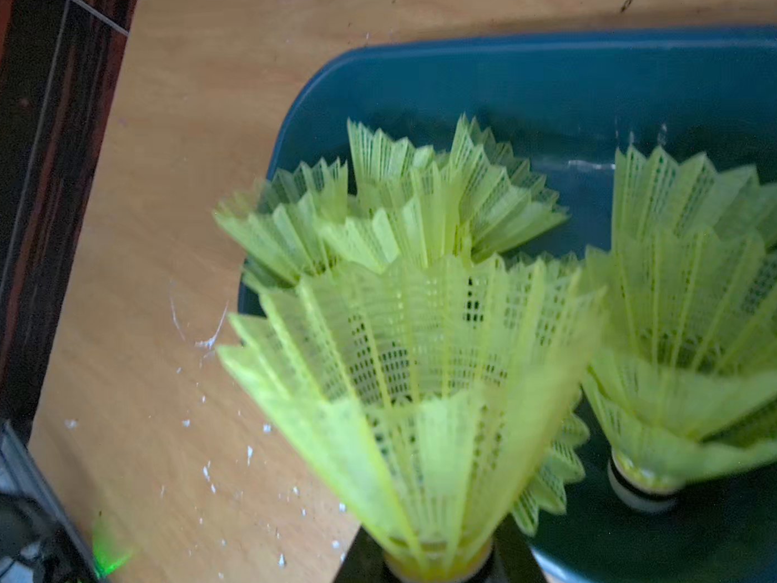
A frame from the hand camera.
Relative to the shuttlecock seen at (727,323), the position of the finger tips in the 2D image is lower.
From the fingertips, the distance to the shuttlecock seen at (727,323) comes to 0.103 metres.
